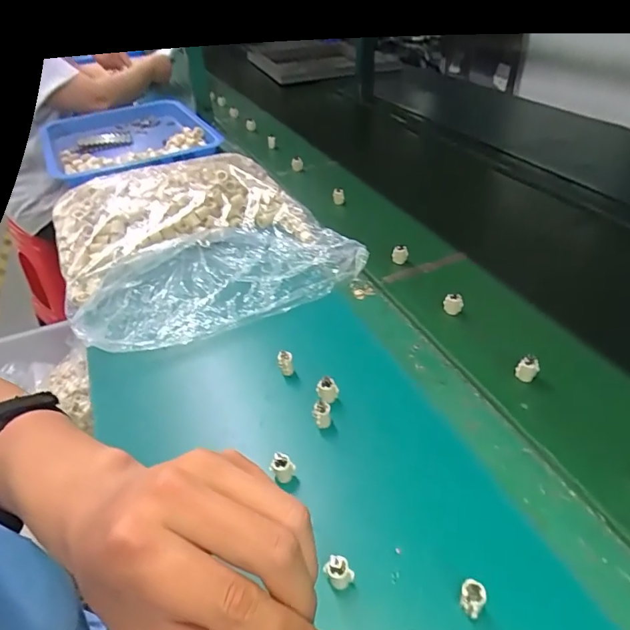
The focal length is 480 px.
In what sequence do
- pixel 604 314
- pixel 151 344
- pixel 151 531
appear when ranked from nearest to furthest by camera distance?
pixel 151 531
pixel 151 344
pixel 604 314

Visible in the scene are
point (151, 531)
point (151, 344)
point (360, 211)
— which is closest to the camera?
point (151, 531)

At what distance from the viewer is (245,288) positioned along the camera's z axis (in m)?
0.613

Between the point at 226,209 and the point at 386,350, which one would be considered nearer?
the point at 386,350

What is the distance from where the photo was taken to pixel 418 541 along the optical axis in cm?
34.8

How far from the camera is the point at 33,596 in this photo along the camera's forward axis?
0.292m

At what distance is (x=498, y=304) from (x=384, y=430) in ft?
0.769

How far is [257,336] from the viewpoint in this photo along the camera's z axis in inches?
20.97

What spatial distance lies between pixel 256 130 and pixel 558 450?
1034 millimetres

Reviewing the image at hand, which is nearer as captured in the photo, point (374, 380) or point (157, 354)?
point (374, 380)

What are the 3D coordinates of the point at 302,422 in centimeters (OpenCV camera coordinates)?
(-1.3, 11.0, 48.7)

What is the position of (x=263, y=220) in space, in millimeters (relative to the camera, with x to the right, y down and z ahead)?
(-80, -147, 742)

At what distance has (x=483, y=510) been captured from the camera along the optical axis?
361 millimetres

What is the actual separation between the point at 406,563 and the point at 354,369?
0.625 ft

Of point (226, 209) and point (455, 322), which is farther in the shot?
point (226, 209)

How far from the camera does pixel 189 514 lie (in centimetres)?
18.2

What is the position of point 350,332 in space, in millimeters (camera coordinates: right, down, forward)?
(39, 20, 533)

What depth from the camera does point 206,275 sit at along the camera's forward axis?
0.638 metres

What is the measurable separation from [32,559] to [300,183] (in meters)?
0.764

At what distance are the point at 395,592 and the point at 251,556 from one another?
19.9cm

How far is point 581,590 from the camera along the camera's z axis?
0.316 meters

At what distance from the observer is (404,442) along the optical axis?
1.375ft

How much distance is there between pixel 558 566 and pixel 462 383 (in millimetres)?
173
